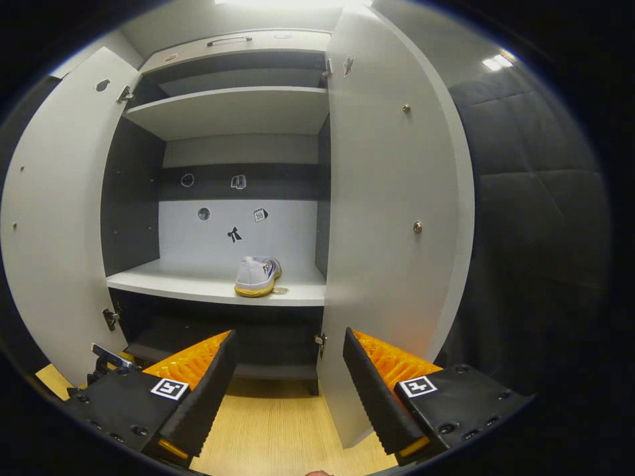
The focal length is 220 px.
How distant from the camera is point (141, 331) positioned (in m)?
0.363

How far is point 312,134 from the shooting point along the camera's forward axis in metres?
0.585

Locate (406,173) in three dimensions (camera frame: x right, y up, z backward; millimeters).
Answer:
(65, 52, -139)

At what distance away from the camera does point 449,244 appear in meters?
0.100

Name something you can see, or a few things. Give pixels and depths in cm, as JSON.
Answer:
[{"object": "cabinet", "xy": [231, 198], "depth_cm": 56.9}]

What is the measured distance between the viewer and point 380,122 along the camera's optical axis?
0.165 metres

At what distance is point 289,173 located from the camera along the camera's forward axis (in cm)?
59.0

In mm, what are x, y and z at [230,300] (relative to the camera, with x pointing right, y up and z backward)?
(-148, -122, -332)

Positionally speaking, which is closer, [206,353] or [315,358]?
[206,353]

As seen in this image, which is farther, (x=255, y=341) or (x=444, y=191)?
(x=255, y=341)

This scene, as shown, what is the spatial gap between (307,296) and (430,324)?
10.88 inches

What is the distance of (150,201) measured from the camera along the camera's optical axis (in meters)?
0.467

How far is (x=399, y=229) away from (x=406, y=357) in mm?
100

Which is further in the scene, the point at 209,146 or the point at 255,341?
the point at 209,146

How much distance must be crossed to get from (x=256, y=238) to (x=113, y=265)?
1.321 feet

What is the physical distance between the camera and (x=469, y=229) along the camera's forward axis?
95mm

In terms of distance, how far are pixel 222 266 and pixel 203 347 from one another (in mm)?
466

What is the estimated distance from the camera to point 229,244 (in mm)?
582
